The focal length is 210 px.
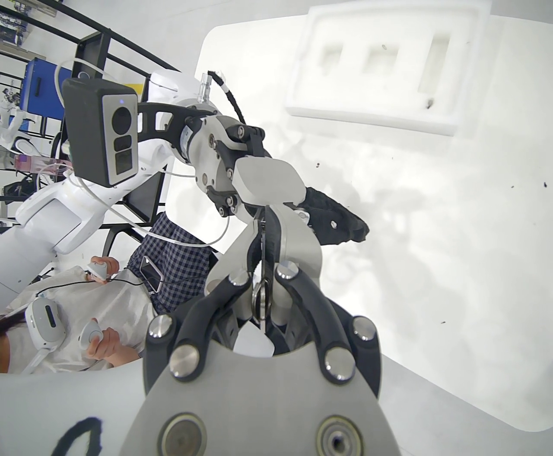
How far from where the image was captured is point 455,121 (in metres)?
0.278

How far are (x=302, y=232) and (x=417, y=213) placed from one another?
1.110 feet

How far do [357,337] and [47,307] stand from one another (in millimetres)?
858

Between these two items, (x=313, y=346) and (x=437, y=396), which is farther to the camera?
(x=437, y=396)

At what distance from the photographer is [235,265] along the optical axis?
0.324 ft

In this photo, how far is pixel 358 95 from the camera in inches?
13.97

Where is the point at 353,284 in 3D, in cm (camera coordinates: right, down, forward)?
(16.6, 13.0, 39.6)

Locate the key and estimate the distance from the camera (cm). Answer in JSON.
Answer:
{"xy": [264, 248], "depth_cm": 11.6}

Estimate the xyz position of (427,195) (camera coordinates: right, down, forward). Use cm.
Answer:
(27.0, -3.8, 33.1)

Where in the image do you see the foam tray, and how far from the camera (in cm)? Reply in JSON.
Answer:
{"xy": [376, 120], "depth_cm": 34.9}

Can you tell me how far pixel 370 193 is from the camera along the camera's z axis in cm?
37.7

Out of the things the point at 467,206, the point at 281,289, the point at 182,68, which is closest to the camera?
the point at 281,289

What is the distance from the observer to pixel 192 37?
1.496 metres

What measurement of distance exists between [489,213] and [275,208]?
38.1cm

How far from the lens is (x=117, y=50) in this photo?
2071 millimetres

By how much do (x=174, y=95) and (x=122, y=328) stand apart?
783 millimetres

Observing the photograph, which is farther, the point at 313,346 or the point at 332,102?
the point at 332,102

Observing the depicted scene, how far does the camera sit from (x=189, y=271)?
72.5 centimetres

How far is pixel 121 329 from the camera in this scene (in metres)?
0.674
